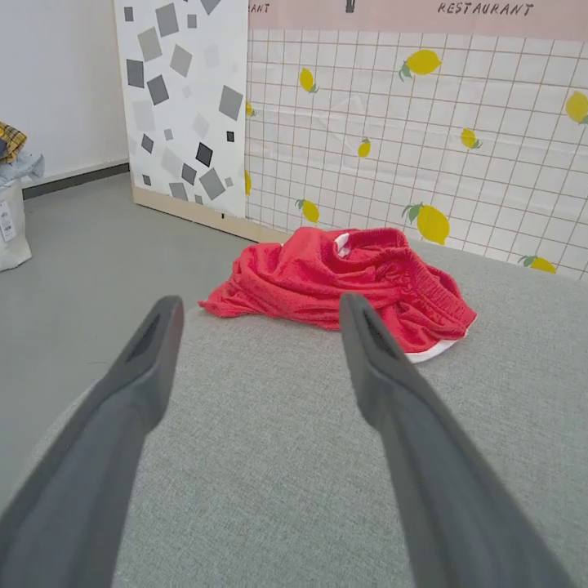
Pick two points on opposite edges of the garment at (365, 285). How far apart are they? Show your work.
Real size ~ 20.7 cm
Opposite edges: (239, 257), (472, 310)
Size in the image = sqrt((472 - 239)**2 + (310 - 257)**2) = 239 px
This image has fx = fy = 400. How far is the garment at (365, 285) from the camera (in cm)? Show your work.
Depth = focal length * real size / size in the image = 400 * 20.7 / 239 = 34.6 cm
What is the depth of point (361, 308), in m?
0.121
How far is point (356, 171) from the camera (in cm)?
105.4
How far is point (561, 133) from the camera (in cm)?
77.7
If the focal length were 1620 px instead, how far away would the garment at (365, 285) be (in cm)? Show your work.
Depth = focal length * real size / size in the image = 1620 * 20.7 / 239 = 140.3 cm
